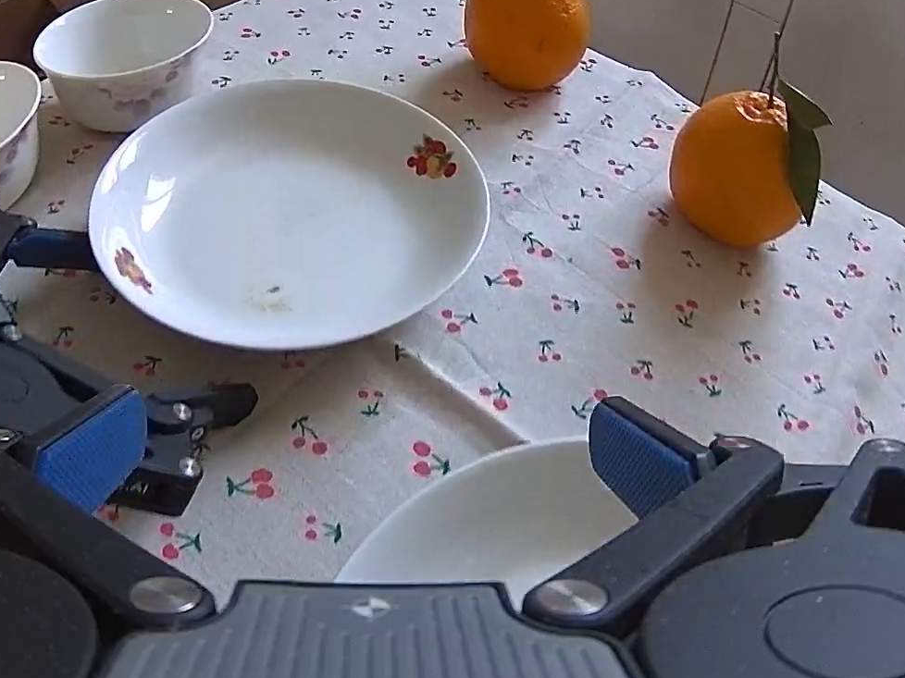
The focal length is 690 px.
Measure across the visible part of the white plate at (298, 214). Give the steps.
Physical size: about 18.1 cm
Edges: (88, 223), (489, 207)
Size in pixels = sqrt((489 - 88)^2 + (223 - 207)^2) = 401 px
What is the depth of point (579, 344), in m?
0.296
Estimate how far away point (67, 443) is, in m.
0.101
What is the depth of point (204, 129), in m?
0.362
